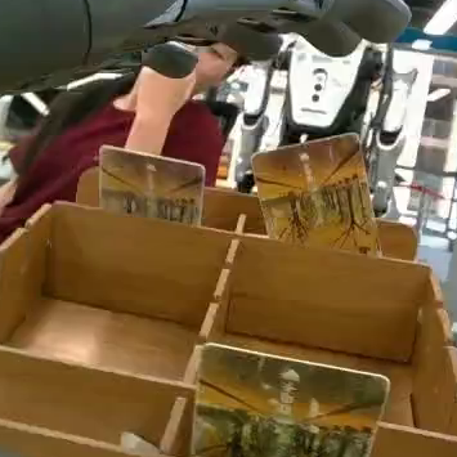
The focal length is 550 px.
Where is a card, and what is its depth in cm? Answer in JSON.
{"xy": [287, 415], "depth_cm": 16.4}
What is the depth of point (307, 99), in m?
1.96
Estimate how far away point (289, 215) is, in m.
0.27
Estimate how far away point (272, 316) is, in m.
0.27
